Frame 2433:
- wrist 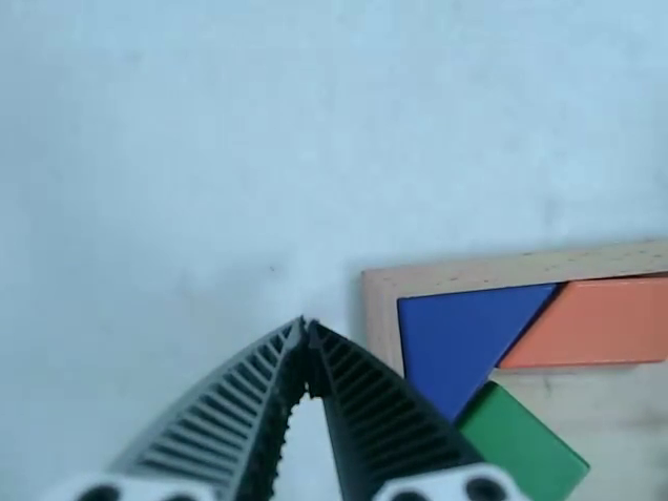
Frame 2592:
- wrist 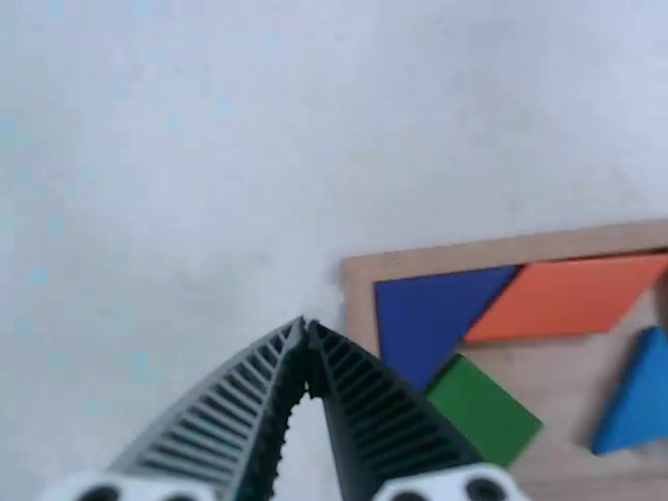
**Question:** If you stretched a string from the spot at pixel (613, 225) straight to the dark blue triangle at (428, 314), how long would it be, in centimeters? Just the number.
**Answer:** 7.5

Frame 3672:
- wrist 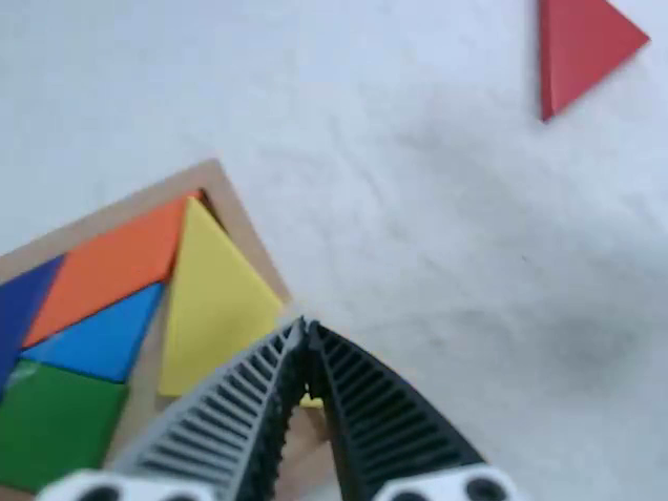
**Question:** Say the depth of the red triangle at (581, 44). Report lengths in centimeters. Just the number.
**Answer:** 23.2

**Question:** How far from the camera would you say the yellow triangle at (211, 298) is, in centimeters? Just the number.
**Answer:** 18.8

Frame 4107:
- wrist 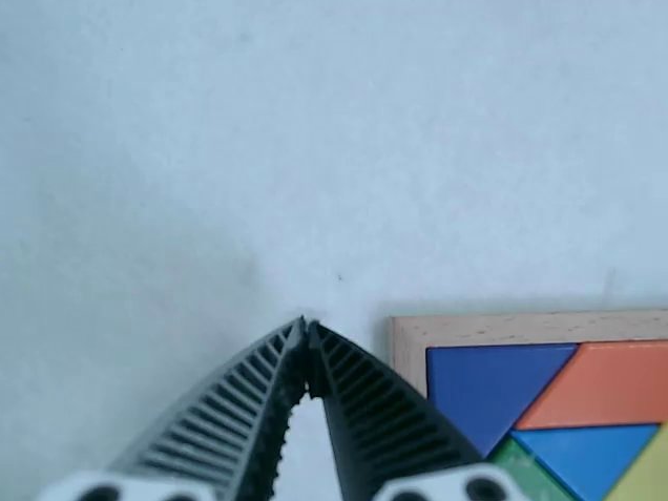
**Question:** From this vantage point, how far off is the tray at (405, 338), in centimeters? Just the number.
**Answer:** 15.3

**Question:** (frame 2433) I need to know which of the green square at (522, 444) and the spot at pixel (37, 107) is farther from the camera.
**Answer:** spot at pixel (37, 107)

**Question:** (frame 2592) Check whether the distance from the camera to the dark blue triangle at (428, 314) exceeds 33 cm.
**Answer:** No

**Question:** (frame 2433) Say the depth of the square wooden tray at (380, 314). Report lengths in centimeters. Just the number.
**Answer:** 15.4

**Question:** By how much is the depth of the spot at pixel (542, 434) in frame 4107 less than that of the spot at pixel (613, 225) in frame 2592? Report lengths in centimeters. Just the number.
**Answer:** 2.7

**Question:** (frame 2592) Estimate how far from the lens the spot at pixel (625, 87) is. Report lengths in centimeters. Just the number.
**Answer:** 17.7

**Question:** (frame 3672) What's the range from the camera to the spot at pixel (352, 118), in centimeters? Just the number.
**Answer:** 21.7

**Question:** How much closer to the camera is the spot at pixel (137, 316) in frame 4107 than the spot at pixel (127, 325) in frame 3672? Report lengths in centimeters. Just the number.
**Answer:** 3.0

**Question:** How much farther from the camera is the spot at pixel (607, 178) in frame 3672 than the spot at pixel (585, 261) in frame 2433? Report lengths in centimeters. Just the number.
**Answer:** 6.3

